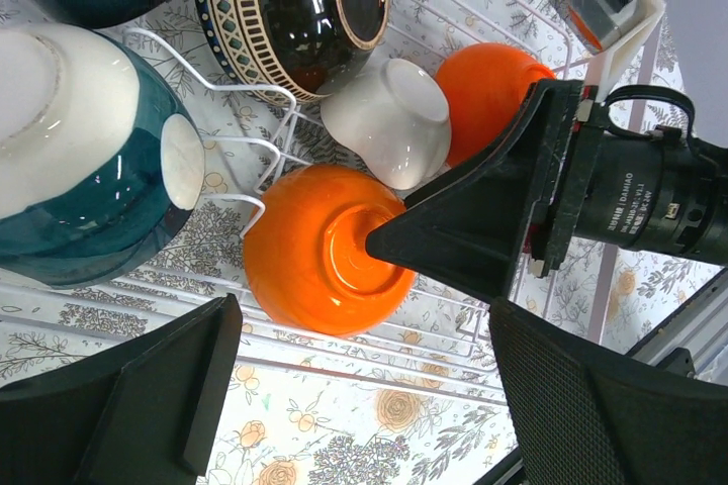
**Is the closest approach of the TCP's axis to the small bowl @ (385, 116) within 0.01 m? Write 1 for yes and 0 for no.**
0

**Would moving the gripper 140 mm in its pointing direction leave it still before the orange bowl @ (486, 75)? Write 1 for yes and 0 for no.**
1

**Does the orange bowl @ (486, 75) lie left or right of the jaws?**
That's right.

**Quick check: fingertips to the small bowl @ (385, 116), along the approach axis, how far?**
That'd be 14.6 cm.

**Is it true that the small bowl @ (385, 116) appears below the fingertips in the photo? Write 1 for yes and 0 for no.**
0.

